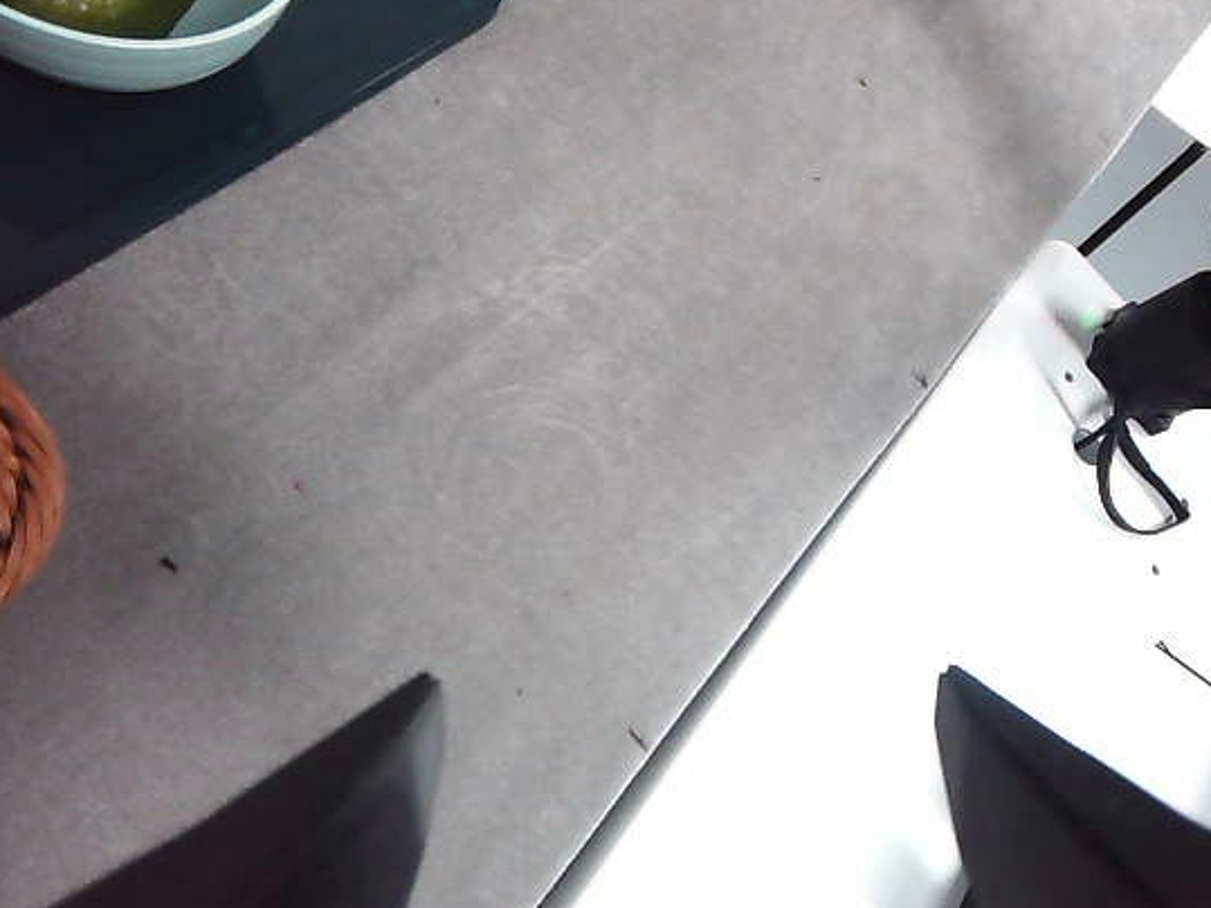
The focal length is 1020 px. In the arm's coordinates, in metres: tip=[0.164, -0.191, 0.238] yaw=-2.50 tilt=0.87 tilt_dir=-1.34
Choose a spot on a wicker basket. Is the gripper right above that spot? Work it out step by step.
Wicker basket: at (10, 464)
Going straight down, the gripper lands at: (382, 827)
Error right in the picture ≈ -0.103 m
Error up in the picture ≈ 0.072 m
Picture right, in the arm's axes = (cos(yaw), sin(yaw)) = (cos(-2.50), sin(-2.50)) = (-0.801, -0.598)
Picture up, in the arm's axes = (-sin(yaw), cos(yaw)) = (0.598, -0.801)
Move = error right · picture right + error up · picture up = -0.103 · (-0.801, -0.598) + 0.072 · (0.598, -0.801) = (0.126, 0.004) m
New position = tip + move = (0.164, -0.191) + (0.126, 0.004) = (0.290, -0.187) m
Length of the move = √(0.126² + 0.004²) = 0.126 m
Lined up (within 0.02 m)? 0.126 ≥ 0.02, so no
